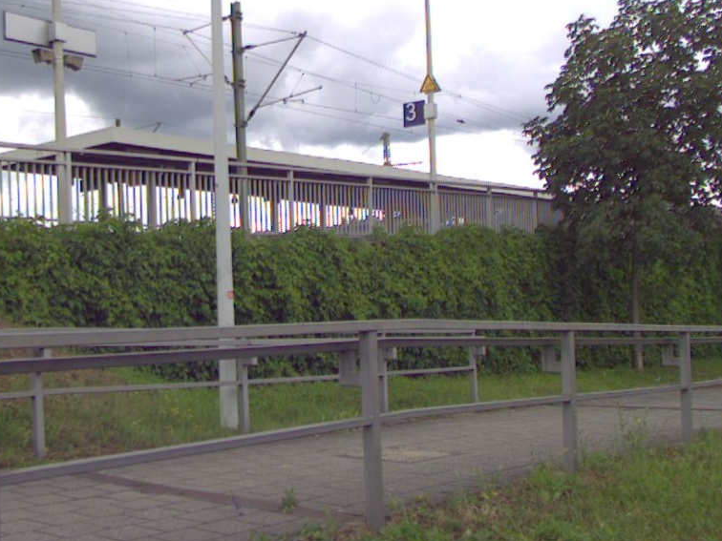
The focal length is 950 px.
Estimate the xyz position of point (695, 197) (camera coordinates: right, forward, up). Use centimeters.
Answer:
(743, 2332, 157)

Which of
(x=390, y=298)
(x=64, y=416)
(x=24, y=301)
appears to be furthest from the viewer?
(x=390, y=298)

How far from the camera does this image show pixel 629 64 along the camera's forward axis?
23.6 m

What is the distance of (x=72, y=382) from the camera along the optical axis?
8772 mm

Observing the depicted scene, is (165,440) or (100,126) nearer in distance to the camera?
(165,440)

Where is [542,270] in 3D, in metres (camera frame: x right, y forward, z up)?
(3.86, 21.77, -0.01)

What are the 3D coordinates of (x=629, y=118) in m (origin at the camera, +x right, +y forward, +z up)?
(5.52, 21.39, 3.07)

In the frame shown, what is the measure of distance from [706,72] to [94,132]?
1840 cm

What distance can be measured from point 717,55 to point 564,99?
349cm

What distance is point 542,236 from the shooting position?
22120 mm

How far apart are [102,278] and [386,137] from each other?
2522 inches

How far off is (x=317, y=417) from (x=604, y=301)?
15721mm

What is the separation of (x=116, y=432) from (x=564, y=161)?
15.2 metres

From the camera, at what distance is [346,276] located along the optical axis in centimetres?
1578

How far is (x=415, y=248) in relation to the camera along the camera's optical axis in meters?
17.8

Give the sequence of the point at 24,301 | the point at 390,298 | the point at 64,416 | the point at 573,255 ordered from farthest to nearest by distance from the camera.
the point at 573,255
the point at 390,298
the point at 24,301
the point at 64,416

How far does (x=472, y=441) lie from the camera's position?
8.98 metres

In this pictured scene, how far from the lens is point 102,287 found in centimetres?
1126

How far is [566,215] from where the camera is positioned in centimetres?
2323

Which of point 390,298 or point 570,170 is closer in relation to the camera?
point 390,298

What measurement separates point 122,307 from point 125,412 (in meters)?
3.09

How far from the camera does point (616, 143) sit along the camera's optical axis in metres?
21.4
